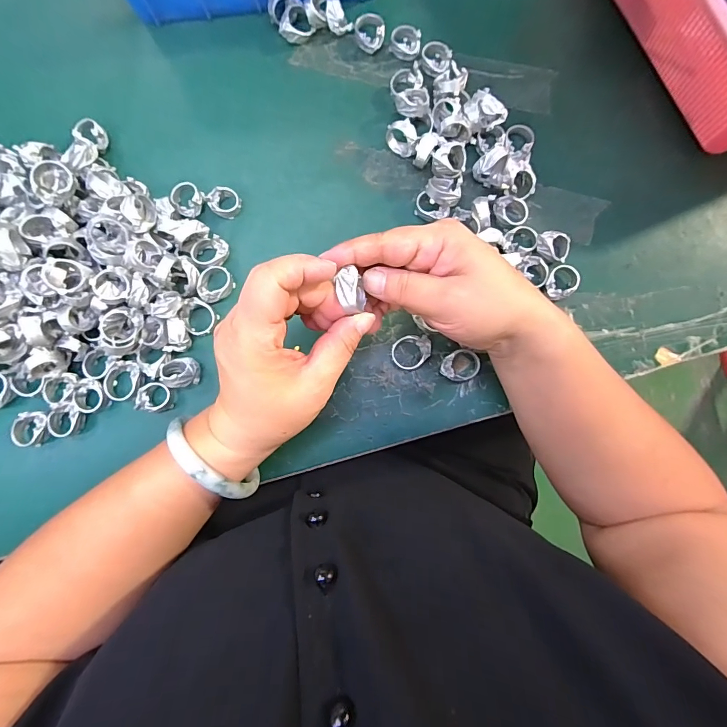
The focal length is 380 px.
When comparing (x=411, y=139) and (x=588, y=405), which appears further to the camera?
(x=411, y=139)

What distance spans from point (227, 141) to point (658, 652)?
1.390ft

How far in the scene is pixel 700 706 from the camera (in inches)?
5.33

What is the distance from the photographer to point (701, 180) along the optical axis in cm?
31.5

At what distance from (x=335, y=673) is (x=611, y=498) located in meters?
0.211

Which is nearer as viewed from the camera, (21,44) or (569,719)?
(569,719)

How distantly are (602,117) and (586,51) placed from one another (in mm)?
60

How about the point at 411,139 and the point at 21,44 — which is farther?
the point at 21,44

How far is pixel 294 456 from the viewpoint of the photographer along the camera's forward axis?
30.0 centimetres

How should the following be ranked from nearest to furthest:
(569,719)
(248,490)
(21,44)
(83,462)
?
(569,719) → (248,490) → (83,462) → (21,44)

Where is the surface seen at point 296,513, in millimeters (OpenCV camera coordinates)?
(-41, 90, 232)

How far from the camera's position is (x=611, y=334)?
0.302 m

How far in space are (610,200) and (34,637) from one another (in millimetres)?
487

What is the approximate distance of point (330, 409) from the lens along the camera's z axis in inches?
11.92

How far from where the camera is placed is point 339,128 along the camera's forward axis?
0.323m

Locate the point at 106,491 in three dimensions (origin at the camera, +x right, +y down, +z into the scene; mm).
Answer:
(-153, 75, 227)

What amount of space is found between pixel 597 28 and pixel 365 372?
36.2 centimetres

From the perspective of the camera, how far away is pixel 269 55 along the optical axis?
12.94 inches

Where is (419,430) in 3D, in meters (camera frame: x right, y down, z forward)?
(0.044, 0.053, 0.300)

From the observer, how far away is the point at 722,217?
0.311m

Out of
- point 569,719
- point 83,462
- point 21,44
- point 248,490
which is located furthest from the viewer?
point 21,44

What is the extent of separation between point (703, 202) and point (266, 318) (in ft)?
1.243

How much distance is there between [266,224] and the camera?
1.036 feet
